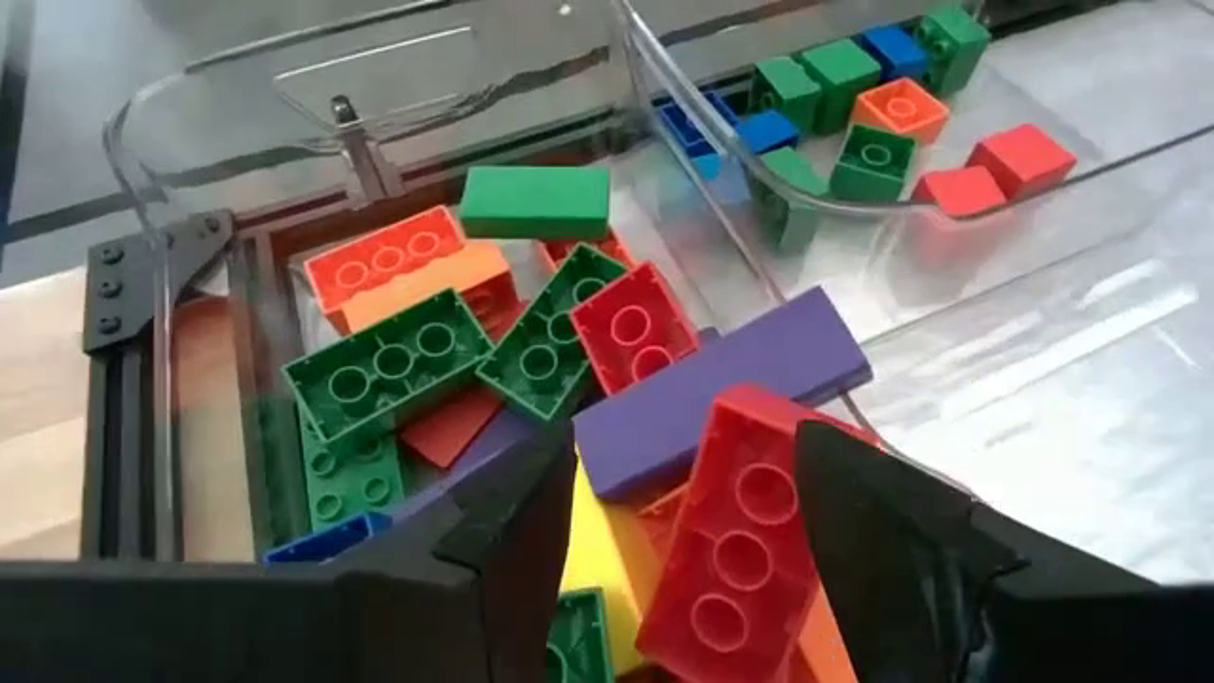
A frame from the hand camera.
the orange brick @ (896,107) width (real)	0.042 metres
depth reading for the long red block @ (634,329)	0.193 metres
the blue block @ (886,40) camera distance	0.316 metres
